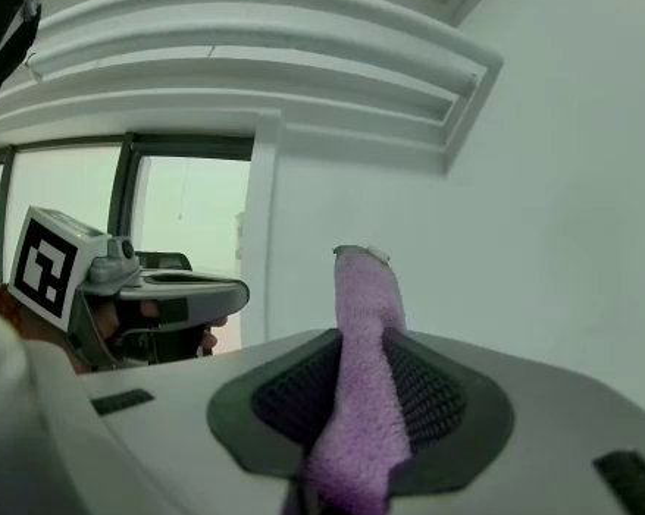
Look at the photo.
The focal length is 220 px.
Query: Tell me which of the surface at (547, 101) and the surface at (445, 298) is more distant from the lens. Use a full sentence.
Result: From the camera's viewpoint, the farther of the surface at (547, 101) and the surface at (445, 298) is the surface at (445, 298).
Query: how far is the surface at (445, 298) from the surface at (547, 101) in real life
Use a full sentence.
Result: The Euclidean distance from the surface at (547, 101) to the surface at (445, 298) measures 99.1 cm.
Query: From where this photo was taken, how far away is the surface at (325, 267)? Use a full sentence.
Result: From the lens, the surface at (325, 267) is about 105.2 cm away.
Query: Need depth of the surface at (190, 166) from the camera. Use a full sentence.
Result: Measured from the camera, the surface at (190, 166) is 113.8 cm away.
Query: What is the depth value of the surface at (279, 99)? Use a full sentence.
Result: In camera coordinates, the surface at (279, 99) has a depth of 90.6 cm.
